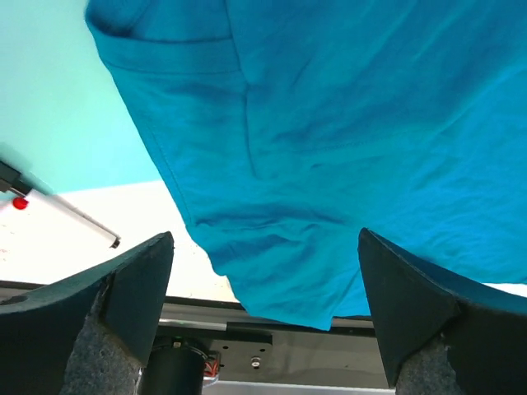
The distance from the fingertips to the cloth @ (300,123) is 8.6 cm.
